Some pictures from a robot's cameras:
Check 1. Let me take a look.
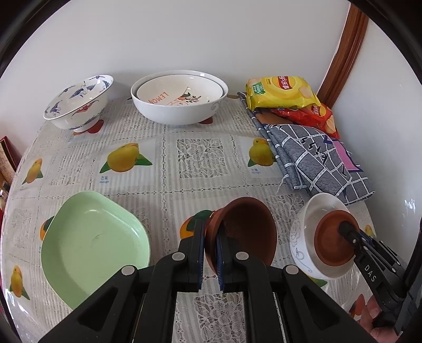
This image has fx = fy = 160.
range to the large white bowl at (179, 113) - 24.1 cm.
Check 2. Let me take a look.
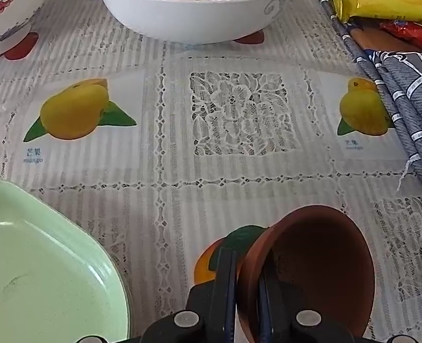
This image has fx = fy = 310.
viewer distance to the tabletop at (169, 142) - 21.8 cm.
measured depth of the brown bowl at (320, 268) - 12.4 cm.
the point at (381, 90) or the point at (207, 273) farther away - The point at (381, 90).
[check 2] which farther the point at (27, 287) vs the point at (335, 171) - The point at (335, 171).
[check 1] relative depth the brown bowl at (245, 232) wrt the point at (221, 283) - 6.5 cm.
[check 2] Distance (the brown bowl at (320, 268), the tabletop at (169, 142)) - 13.7 cm.
